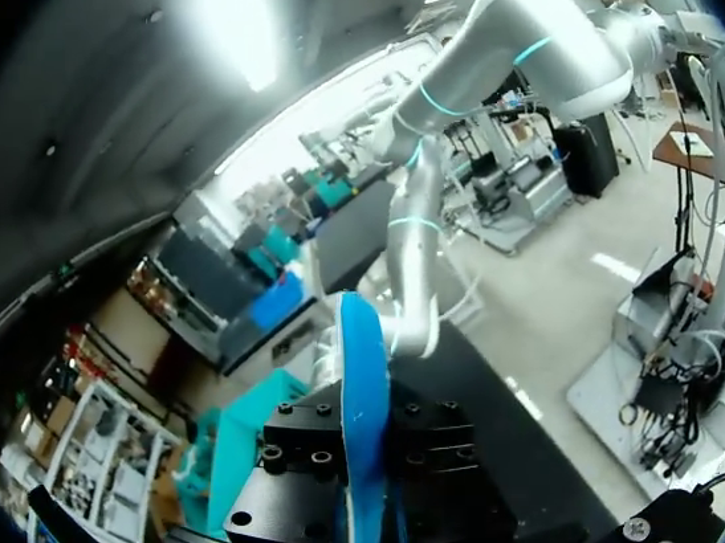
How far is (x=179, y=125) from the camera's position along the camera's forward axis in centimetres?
286.1

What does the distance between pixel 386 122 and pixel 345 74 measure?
15.687ft

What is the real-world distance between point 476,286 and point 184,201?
4.795 m

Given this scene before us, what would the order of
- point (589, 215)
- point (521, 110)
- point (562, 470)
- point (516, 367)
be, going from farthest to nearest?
point (521, 110), point (589, 215), point (516, 367), point (562, 470)

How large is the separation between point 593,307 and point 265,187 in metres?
4.686

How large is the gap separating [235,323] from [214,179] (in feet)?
12.536

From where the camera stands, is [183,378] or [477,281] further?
[183,378]

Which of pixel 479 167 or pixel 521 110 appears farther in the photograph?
pixel 479 167

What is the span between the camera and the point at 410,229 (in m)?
0.428

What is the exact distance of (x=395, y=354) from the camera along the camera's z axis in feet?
1.381

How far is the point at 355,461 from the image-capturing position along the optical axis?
0.075 m

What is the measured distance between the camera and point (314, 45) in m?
3.321

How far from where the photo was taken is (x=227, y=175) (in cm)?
435.8

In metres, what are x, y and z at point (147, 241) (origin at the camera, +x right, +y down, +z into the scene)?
(-3.668, -0.541, 3.743)

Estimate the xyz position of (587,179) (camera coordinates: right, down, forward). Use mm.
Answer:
(1636, -690, 1472)

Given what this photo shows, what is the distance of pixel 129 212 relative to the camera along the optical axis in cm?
299.9

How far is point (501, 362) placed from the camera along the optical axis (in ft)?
3.990

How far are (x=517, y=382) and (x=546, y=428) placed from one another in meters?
0.291

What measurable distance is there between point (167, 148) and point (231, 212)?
1735mm

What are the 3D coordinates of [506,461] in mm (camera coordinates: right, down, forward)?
(229, 300, 325)

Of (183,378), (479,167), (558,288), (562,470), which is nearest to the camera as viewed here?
(562,470)

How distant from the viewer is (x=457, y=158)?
9.723ft

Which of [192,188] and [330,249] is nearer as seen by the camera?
[330,249]
